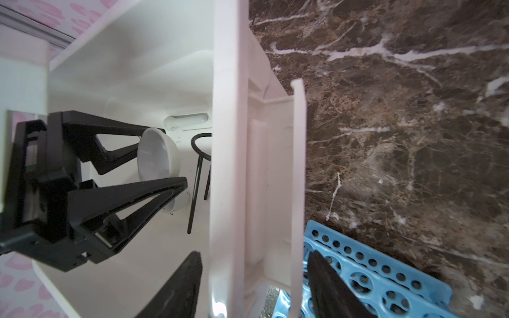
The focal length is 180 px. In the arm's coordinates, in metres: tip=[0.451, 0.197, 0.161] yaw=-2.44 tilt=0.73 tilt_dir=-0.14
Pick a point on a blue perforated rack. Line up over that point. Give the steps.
Blue perforated rack: at (396, 292)
Where the gripper would land: (250, 261)
Gap right in the image ≈ 0.073 m
Gap up in the image ≈ -0.042 m
Image right, in the arm's axes = (cos(yaw), sin(yaw)) = (cos(-2.44), sin(-2.44)) = (-0.764, -0.645)
Image up, in the arm's axes = (-sin(yaw), cos(yaw)) = (0.645, -0.764)
Move = gap right · image right + gap up · image up = 0.073 · (-0.764, -0.645) + (-0.042) · (0.645, -0.764) = (-0.083, -0.015) m
Target = tip + move = (0.451, 0.197) + (-0.083, -0.015) = (0.368, 0.182) m
Length of the move = √((-0.083)² + (-0.015)²) = 0.084 m
Lined up before moving (within 0.02 m)? 0.084 ≥ 0.02, so no
